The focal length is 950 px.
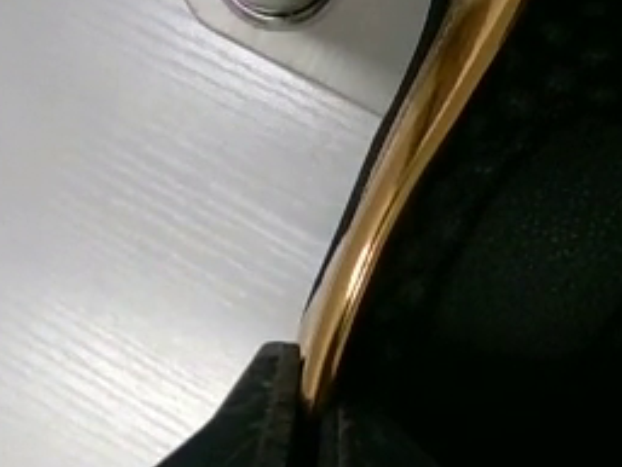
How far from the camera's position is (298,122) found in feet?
0.92

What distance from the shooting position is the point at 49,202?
29.3cm

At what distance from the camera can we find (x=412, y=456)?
9.5cm

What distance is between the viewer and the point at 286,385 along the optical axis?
0.390 ft

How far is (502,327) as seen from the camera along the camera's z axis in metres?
0.16

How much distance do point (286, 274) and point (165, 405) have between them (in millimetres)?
56

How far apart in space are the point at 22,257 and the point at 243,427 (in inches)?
8.20

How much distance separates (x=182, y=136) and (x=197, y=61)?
0.074ft

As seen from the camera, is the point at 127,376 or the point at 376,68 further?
the point at 127,376

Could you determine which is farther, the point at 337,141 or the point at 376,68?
the point at 337,141

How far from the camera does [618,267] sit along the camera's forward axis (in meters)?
0.17

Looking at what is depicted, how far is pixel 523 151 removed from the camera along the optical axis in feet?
0.55

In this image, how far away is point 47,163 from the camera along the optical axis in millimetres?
292

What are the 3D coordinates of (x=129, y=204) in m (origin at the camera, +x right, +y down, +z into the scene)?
(-0.055, -0.009, 0.290)

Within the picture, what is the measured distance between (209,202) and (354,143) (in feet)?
0.15

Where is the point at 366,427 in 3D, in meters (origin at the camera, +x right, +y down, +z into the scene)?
(0.006, 0.021, 0.104)

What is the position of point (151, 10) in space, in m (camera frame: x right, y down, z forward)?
(-0.047, -0.066, 0.283)

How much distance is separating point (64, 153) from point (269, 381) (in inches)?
7.40

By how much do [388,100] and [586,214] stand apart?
62mm

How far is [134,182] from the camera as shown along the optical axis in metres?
0.29
